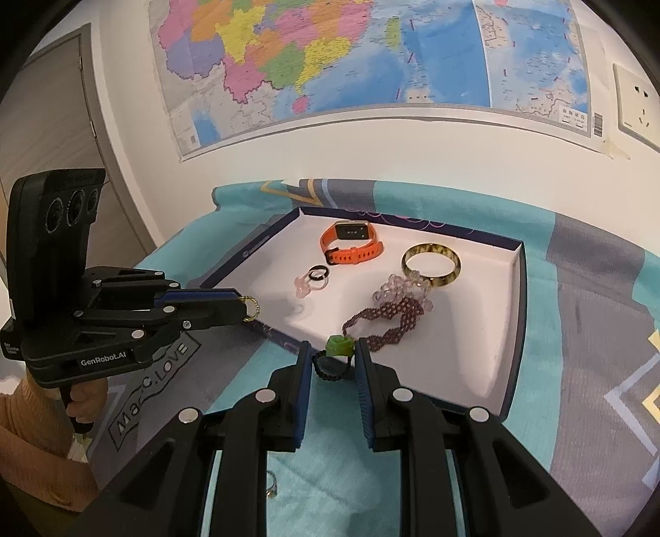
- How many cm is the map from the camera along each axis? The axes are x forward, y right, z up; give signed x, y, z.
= [33.3, -18.4, 39.6]
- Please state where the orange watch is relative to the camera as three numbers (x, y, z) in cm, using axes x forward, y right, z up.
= [30.0, 2.4, 6.7]
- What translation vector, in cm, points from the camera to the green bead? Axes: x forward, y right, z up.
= [12.5, 0.3, -3.0]
